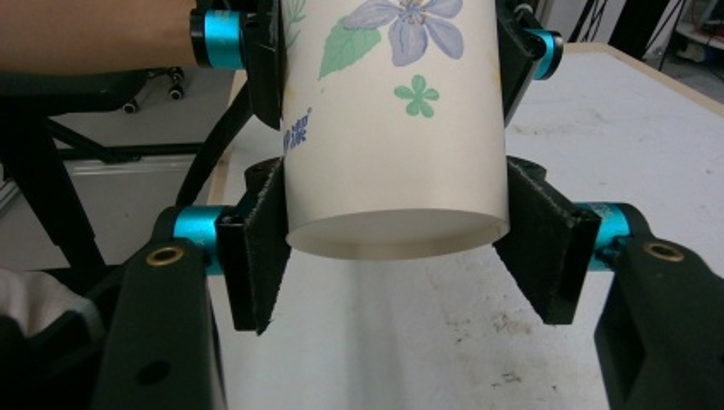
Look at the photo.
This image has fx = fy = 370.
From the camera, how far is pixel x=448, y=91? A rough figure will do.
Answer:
about 76 mm
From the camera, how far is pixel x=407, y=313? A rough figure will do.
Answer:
about 218 mm
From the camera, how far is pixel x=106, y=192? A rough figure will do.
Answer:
about 1340 mm
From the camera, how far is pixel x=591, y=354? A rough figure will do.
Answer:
about 199 mm
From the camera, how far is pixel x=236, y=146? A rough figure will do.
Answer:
about 355 mm
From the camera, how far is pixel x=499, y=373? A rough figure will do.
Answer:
about 192 mm
